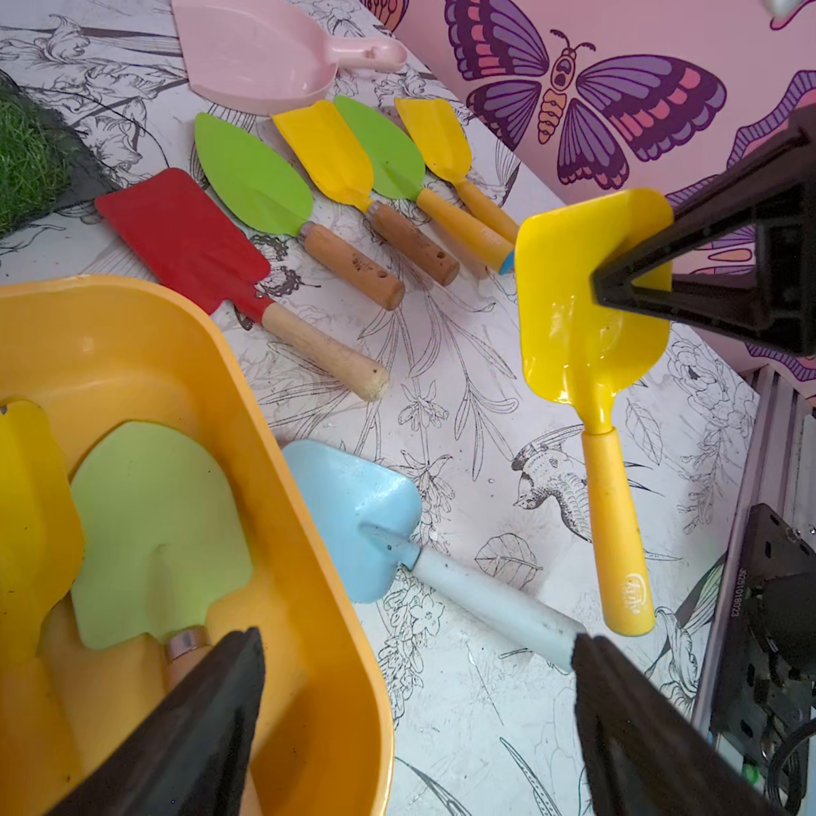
The gripper's remaining advance to be level with the small shovel near (x=262, y=191) is 30 cm.
From the hand camera's perspective, the small shovel near (x=262, y=191) is offset from the gripper centerline by 6 cm up.
The left/right displacement of the yellow shovel near (x=593, y=349) relative to the tool tip is 8 cm to the right.
In the left-right direction, the small shovel near (x=262, y=191) is displaced from the claw by 12 cm to the left.
The range from the camera to the yellow shovel near (x=593, y=349) is 20 cm.
